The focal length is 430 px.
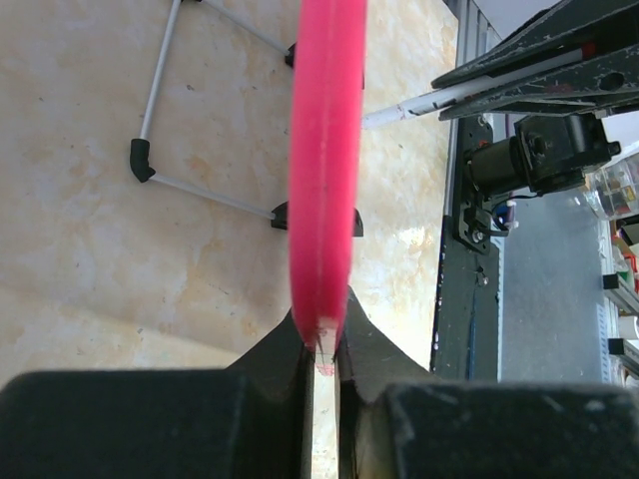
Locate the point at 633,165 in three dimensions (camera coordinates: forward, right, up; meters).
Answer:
(0.782, 0.582, 0.138)

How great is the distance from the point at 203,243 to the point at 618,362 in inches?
32.73

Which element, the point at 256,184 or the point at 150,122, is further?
the point at 256,184

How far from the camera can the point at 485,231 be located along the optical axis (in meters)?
0.516

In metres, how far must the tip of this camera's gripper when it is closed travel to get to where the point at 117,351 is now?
0.149

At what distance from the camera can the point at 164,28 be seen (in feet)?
0.967

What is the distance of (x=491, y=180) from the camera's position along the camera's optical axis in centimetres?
50.4

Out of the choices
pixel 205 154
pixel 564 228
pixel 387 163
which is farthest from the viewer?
pixel 564 228

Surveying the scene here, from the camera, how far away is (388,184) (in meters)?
0.430

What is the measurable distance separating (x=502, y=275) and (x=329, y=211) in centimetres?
54.1

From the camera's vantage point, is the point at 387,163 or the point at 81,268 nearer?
the point at 81,268

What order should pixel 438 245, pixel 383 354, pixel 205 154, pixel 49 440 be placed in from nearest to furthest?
pixel 49 440
pixel 383 354
pixel 205 154
pixel 438 245

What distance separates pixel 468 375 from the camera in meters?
0.454

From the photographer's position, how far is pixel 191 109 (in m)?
0.297

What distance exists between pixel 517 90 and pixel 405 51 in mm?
337

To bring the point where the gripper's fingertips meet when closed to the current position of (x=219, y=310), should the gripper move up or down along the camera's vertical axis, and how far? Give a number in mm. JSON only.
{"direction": "down", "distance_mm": 27}

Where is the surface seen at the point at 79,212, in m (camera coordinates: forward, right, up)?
(0.238, -0.132, 0.015)

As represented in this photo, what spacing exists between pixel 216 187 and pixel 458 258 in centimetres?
30.3

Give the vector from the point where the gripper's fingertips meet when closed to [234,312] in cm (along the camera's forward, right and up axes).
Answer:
(14.0, -5.9, -3.0)

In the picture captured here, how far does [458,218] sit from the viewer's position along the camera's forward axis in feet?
1.614

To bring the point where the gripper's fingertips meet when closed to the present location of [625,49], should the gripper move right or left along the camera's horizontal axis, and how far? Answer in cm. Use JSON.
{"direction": "right", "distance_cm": 12.2}

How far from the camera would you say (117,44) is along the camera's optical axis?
27.0cm

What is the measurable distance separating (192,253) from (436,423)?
262 mm

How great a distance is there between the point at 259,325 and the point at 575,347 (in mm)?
590

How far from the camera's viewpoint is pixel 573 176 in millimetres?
438

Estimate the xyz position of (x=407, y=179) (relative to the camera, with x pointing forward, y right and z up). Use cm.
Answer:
(45.5, 9.3, 6.4)

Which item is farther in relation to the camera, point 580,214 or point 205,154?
point 580,214
